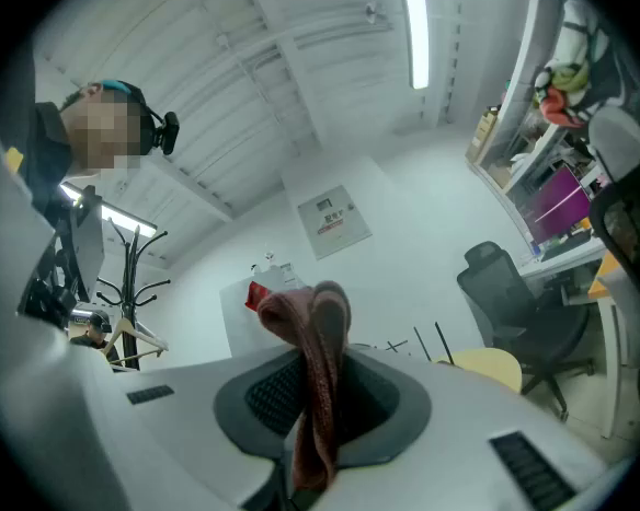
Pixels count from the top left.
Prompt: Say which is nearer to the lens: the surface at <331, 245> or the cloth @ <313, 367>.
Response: the cloth @ <313, 367>

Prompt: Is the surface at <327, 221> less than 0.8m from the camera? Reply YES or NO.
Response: NO

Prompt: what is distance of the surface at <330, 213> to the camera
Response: 1.38m

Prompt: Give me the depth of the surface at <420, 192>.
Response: 1.42m

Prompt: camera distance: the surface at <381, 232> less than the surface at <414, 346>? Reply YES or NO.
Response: NO

